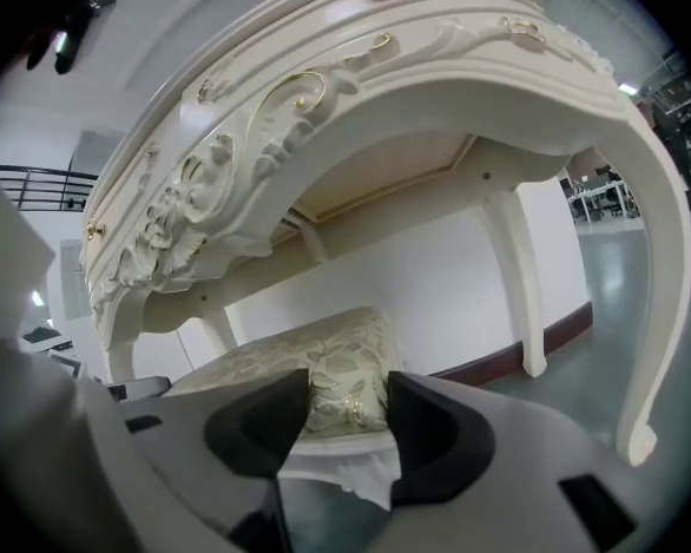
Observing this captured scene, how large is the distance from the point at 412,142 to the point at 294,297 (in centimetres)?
48.8

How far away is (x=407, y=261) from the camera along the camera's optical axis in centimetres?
46.1

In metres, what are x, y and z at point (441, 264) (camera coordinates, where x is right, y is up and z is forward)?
(0.260, 0.033, 0.444)

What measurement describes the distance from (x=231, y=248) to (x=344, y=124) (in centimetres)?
9.8

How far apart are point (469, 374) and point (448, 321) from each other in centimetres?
19.0

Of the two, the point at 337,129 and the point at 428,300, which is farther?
the point at 428,300

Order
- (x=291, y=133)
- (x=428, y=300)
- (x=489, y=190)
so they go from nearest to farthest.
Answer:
1. (x=291, y=133)
2. (x=489, y=190)
3. (x=428, y=300)

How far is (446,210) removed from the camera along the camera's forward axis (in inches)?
14.85

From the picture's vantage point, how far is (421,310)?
467 millimetres

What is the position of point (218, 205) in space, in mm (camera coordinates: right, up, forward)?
(-67, 38, 79)

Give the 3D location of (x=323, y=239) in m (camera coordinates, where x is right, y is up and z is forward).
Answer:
(-0.054, 0.092, 0.436)

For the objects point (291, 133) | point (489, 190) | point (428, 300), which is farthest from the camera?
point (428, 300)

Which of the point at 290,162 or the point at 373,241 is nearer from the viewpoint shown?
the point at 290,162

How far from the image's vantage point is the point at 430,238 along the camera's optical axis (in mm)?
441

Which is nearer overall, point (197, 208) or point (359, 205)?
point (197, 208)

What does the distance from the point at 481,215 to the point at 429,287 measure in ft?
0.790

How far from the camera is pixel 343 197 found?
1.103ft

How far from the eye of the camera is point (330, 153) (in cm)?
8.9

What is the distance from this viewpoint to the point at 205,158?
0.254 ft

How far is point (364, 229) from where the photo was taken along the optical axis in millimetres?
412

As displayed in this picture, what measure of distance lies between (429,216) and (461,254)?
148 millimetres

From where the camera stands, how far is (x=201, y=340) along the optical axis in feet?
2.293

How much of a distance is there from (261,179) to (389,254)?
0.420 meters
